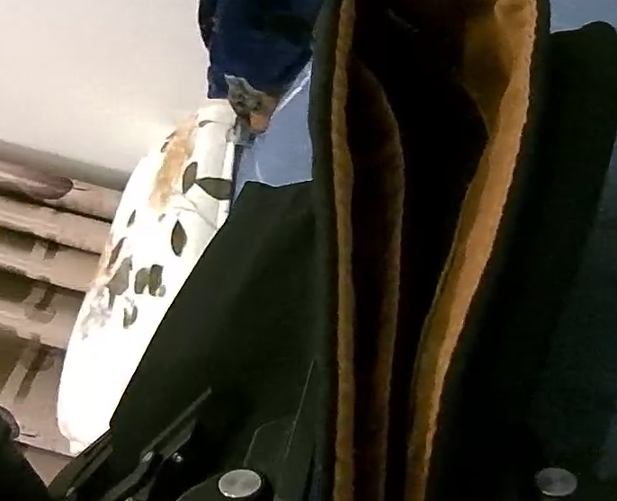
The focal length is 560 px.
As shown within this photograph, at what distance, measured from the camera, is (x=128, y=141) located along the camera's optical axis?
3.605 ft

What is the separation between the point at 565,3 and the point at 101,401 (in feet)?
2.757

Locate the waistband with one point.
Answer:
(439, 164)

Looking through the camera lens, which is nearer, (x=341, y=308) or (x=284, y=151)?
(x=341, y=308)

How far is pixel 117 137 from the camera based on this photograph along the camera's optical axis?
1091 millimetres

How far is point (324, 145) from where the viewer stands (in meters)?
0.084

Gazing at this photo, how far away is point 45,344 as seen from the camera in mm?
1120

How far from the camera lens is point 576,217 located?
0.318 feet

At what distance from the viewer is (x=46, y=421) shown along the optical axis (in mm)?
1004

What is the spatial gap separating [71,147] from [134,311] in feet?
1.702

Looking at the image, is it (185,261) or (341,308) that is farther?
(185,261)

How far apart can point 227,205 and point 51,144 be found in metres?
0.606

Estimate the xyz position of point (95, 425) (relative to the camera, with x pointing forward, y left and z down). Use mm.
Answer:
(821, 350, 279)

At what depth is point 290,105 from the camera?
549 mm

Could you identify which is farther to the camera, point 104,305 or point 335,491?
point 104,305

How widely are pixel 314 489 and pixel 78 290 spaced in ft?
3.764

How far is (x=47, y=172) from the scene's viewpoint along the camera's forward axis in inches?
46.24

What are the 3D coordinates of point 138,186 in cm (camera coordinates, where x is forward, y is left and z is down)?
(101.1, 32.4, -11.7)
